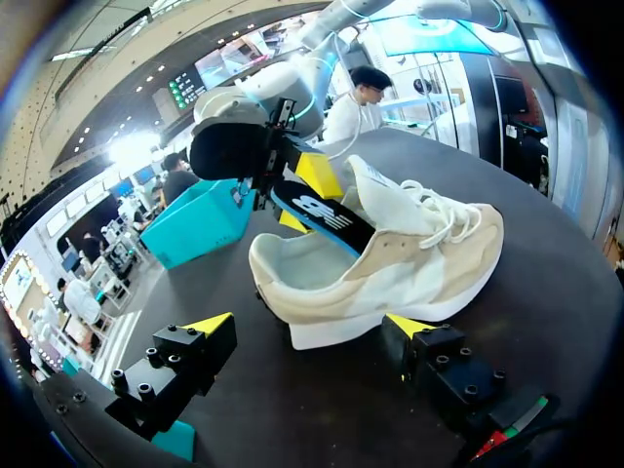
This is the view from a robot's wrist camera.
From where this photo was taken, how far away is the spot at pixel (272, 160)?
Answer:
It's about 19.9 cm away.
From where this photo was taken, how far away is the spot at pixel (392, 70)?
Answer:
It's about 313.8 cm away.
From where this photo was taken, how far away is the spot at pixel (213, 220)?
Answer:
It's about 44.2 cm away.
From where this photo was taken, how far away is the spot at pixel (164, 102)?
Answer:
It's about 416.2 cm away.
From where this photo was taken, how far away is the spot at pixel (229, 155)?
Answer:
It's about 18.9 cm away.
From where this photo was taken, how far away is the spot at pixel (426, 99)?
Answer:
It's about 150.9 cm away.
What depth does the camera see the spot at pixel (264, 160) at?
Answer:
About 20.1 cm.
